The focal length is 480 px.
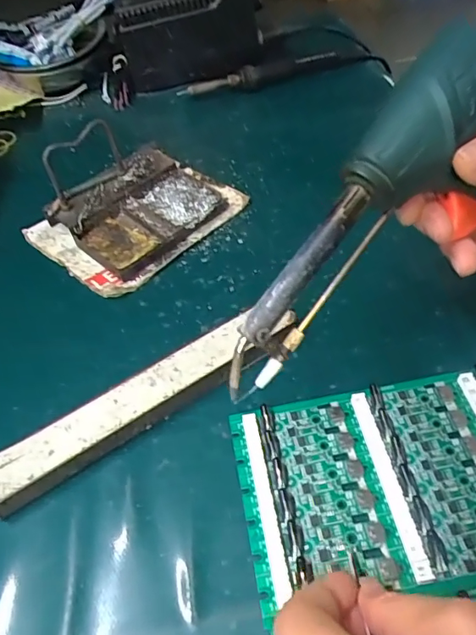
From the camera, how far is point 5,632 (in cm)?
21.9

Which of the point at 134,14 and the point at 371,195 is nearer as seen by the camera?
the point at 371,195

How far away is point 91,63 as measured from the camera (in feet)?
1.810

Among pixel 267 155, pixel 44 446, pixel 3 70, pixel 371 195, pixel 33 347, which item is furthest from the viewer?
pixel 3 70

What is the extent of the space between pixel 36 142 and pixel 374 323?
0.376 meters

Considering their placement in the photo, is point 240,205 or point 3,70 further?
point 3,70

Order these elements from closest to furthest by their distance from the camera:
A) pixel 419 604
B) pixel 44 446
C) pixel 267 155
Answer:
pixel 419 604 < pixel 44 446 < pixel 267 155

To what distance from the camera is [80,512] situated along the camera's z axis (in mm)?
250

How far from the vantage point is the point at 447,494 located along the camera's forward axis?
23.9 cm

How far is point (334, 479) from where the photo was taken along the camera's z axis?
9.81 inches

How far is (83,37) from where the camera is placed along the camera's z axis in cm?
57.2

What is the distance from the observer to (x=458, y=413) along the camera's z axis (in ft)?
0.871

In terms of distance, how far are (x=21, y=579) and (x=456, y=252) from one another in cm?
26.7

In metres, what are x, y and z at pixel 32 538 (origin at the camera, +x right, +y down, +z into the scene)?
(-0.104, 0.112, 0.244)

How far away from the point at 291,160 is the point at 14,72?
31.8 centimetres

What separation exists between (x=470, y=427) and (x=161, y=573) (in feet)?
0.582

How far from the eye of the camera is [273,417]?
0.896 ft

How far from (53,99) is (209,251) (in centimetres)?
31.6

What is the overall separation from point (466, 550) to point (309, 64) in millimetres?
491

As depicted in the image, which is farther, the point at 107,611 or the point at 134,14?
the point at 134,14

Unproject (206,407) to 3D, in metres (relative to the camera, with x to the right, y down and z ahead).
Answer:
(-0.019, 0.054, 0.287)

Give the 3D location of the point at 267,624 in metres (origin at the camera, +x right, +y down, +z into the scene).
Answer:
(0.013, 0.135, 0.212)

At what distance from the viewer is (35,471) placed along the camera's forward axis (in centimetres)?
25.0
